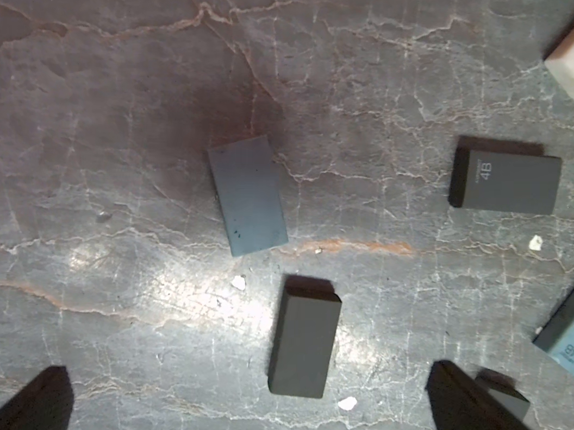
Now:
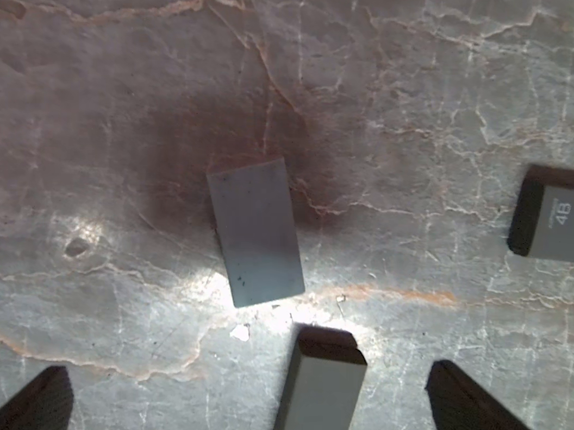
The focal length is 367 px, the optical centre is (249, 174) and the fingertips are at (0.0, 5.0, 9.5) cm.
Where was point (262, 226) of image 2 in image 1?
[253, 189]
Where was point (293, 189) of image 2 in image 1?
[276, 162]
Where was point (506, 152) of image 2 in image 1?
[440, 127]
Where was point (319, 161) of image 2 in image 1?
[295, 139]
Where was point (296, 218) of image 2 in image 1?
[279, 183]
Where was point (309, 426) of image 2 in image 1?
[297, 358]
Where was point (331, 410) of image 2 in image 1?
[314, 343]
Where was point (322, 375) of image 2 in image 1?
[305, 312]
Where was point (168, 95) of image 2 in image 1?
[175, 91]
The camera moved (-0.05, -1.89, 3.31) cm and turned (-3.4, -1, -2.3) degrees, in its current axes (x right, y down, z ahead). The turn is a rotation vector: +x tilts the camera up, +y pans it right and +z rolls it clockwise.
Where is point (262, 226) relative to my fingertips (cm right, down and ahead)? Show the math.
Match in image 1: (253, 189)
Lens distortion: small
Corrected for the turn = (253, 189) rotated by (3.4, 1, 2.3) degrees = (259, 167)
Shift in y = 167 - 226 = -59 px
Pixels from centre = 167 - 174 = -7 px
Depth = (focal length * move down - pixels from centre * move ahead) / shift = (367 * (-1.89) - (-7) * 3.31) / (-59) = (-693.63 - (-23.17)) / (-59) = -670.46 / (-59) = 11.4 cm
Right of the camera = (x - centre x) * depth / focal length = (262 - 249) * 11.4 / 367 = 0.4 cm
Down from the camera = (y - centre y) * depth / focal length = (226 - 174) * 11.4 / 367 = 1.6 cm
From the fingertips = (right, down, depth) - fingertips = (0.4, 1.6, 11.4) - (0.0, 5.0, 9.5) = (0.4, -3.4, 1.9) cm
Would closing now pinch that exact spot? no
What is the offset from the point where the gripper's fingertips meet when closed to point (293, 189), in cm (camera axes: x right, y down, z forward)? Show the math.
Match in image 1: (276, 162)
Lens distortion: small
Corrected for the turn = (276, 162) rotated by (3.4, 1, 2.3) degrees = (283, 141)
Shift in y = 141 - 189 = -48 px
Pixels from centre = 141 - 174 = -33 px
Depth = (focal length * move down - pixels from centre * move ahead) / shift = (367 * (-1.89) - (-33) * 3.31) / (-48) = (-693.63 - (-109.23)) / (-48) = -584.4 / (-48) = 12.2 cm
Right of the camera = (x - centre x) * depth / focal length = (293 - 249) * 12.2 / 367 = 1.5 cm
Down from the camera = (y - centre y) * depth / focal length = (189 - 174) * 12.2 / 367 = 0.5 cm
From the fingertips = (right, down, depth) - fingertips = (1.5, 0.5, 12.2) - (0.0, 5.0, 9.5) = (1.5, -4.5, 2.7) cm
Would closing now pinch that exact spot? no
